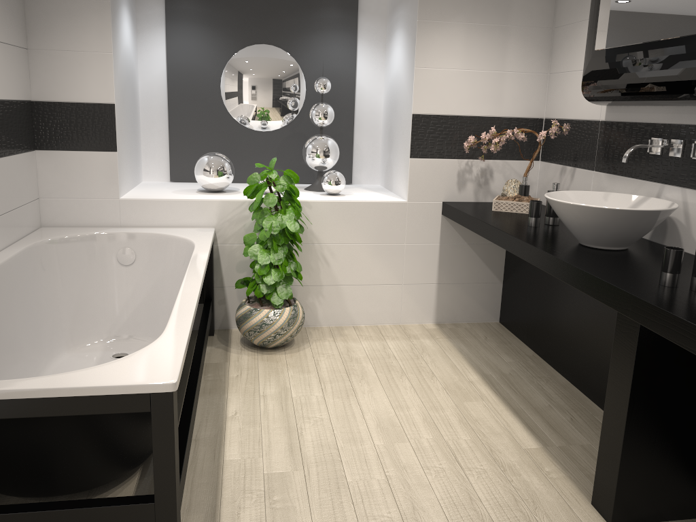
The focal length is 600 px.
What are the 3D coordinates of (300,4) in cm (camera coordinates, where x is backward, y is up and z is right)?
(-432, 170, -34)

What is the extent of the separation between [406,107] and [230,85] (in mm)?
1311

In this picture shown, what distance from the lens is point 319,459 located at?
2.49 meters

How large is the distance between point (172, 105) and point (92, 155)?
950mm

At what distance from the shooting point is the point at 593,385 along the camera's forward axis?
10.1 ft

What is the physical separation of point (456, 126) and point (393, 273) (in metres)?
1.04

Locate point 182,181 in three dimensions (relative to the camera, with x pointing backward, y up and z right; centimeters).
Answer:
(-445, 44, -122)

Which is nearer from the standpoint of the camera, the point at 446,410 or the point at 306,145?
the point at 446,410

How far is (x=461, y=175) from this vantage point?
394 cm

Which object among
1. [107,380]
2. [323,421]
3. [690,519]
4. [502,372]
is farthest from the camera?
[502,372]

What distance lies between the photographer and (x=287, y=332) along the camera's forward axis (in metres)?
3.51

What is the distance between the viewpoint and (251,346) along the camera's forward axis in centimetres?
363

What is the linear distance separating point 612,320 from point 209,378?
6.77 ft

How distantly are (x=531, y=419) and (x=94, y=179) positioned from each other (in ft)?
9.04

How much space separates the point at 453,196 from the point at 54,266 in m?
2.43

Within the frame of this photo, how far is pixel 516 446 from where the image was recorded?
264 centimetres

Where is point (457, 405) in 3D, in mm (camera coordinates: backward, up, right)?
(-2993, -816, 545)

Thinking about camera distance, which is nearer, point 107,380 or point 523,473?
point 107,380

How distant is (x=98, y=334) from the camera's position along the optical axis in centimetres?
351

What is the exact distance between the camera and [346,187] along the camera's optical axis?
4.51 metres

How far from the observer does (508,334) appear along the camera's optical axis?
157 inches

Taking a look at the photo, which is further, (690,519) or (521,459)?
(521,459)

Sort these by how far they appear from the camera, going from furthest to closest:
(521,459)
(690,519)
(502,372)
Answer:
(502,372)
(521,459)
(690,519)
